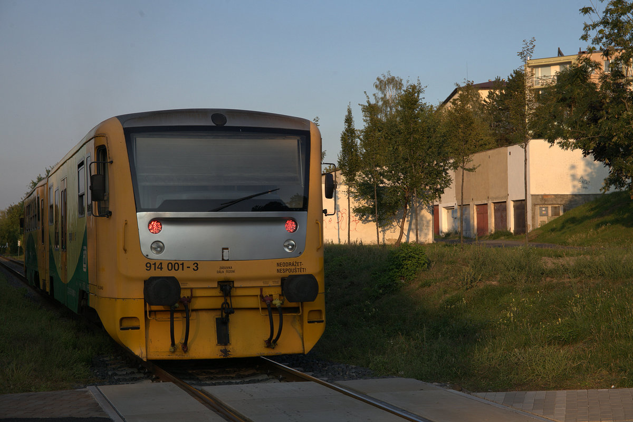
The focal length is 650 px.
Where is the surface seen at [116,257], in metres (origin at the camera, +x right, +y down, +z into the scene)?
(-2.44, 0.57, 7.92)

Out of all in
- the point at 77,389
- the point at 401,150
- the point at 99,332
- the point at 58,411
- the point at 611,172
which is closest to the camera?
the point at 58,411

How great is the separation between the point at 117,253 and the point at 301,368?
2819 millimetres

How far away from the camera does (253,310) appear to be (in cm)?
813

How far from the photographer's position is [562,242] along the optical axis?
32969 mm

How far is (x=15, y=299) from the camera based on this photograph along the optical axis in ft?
56.0

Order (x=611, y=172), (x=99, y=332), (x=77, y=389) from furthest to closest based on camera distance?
1. (x=611, y=172)
2. (x=99, y=332)
3. (x=77, y=389)

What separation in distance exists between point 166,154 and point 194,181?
19.6 inches

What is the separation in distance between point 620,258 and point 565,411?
7542 mm

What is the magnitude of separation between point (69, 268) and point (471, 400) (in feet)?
25.4

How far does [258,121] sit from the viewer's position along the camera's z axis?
8.55 meters

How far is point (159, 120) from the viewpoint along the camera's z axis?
826cm

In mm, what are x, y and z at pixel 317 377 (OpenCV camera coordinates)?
(10, 2057, 8039)

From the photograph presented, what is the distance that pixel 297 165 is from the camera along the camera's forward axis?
28.1 ft

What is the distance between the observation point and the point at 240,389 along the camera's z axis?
7090mm

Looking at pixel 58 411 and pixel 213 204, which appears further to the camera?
pixel 213 204

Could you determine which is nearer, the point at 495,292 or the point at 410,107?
the point at 495,292

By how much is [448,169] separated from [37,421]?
92.6 ft

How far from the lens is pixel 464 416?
5.82 m

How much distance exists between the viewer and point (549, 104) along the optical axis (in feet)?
70.5

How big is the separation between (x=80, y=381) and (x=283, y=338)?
2.51 meters

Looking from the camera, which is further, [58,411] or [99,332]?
[99,332]

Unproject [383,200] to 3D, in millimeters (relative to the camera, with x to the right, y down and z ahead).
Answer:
(3445, -527, 33312)
